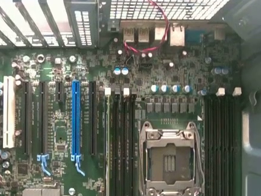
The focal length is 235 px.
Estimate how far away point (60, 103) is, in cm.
29.5
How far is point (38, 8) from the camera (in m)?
0.20
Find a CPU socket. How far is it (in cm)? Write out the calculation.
Location: (170, 164)
Edges: (139, 163), (199, 163)
Apparent span = 199 - 139 = 60 px
Physical span: about 7.6 cm
Distance = focal length * physical span / apparent span = 235 * 7.6 / 60 = 29.8 cm
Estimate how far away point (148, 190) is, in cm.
28.7
